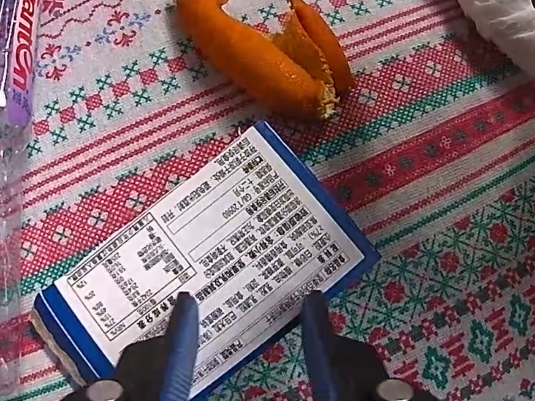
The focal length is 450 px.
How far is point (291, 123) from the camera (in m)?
0.152
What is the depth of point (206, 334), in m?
0.123
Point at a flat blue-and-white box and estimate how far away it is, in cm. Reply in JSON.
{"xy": [208, 268], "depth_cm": 12.6}
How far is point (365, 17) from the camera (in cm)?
16.0
